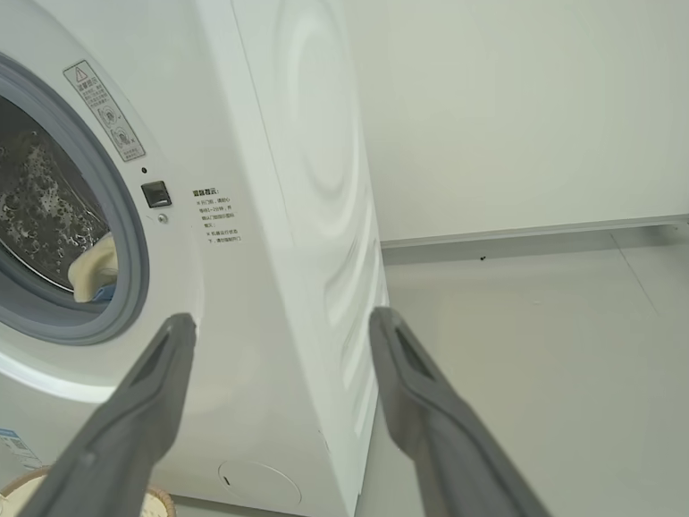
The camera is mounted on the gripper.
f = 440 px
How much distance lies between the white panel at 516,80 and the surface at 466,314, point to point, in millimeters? 460 mm
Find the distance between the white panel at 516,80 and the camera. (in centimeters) 90.9 cm
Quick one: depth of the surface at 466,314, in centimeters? 95.7 cm
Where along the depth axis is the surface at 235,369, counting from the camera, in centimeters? 43.3 cm
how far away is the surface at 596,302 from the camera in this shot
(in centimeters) 92.5 cm
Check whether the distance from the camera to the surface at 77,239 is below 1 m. yes
